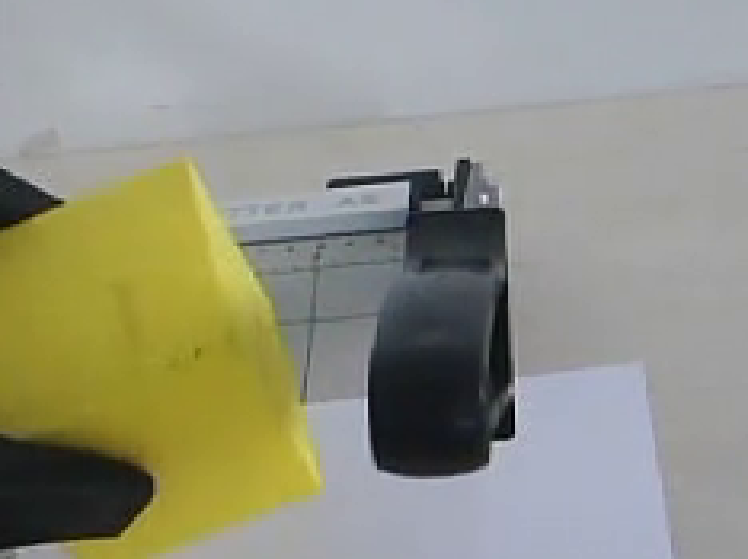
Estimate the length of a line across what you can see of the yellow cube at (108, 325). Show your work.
Actual size ≈ 7.5 cm
Endpoints: (61, 208), (194, 540)
Size in pixels = √((194 − 61)² + (540 − 208)²) = 358 px
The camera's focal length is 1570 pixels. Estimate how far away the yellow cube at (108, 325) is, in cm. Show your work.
Depth = focal length × actual size / size in pixels = 1570 × 7.5 / 358 = 32.9 cm
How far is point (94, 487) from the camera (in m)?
0.302
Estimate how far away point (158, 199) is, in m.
0.322
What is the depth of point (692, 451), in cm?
46.1
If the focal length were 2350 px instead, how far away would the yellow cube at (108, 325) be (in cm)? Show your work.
Depth = focal length × actual size / size in pixels = 2350 × 7.5 / 358 = 49.2 cm
